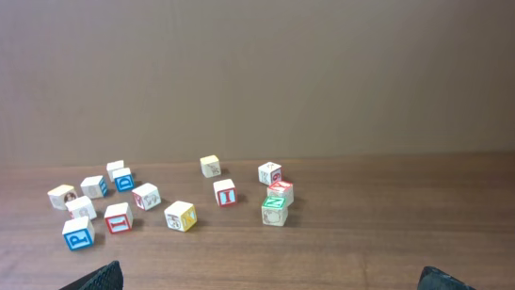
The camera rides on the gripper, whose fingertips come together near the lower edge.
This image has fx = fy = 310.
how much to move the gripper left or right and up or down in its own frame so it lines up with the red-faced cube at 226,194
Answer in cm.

7.1 to the left, 16.4 down

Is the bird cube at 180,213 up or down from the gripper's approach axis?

down

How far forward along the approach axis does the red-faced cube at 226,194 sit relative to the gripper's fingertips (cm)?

34.6

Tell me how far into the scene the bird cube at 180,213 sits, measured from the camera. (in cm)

42.2

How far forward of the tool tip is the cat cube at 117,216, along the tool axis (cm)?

29.0

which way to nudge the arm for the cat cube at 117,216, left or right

left

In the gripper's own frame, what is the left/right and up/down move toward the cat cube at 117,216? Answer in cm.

21.8 to the left, 16.8 down

